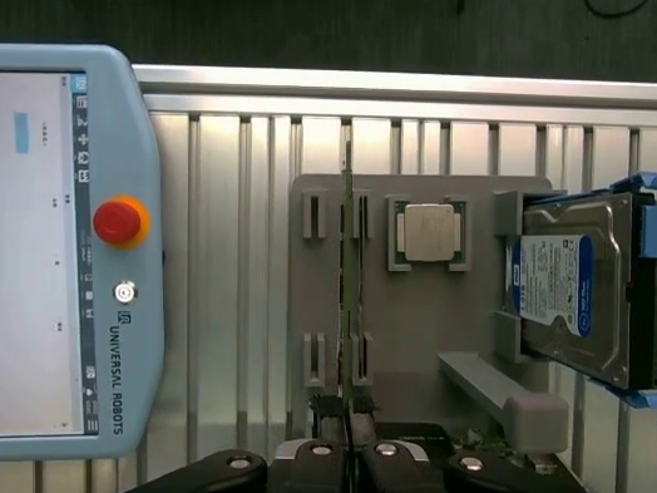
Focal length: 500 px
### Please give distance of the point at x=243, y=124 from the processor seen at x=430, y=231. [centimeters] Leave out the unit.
17.0

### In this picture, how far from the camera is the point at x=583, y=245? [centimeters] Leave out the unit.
28.7

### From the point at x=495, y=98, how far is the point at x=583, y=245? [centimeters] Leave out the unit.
17.0

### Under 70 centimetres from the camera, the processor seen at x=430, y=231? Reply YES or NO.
YES

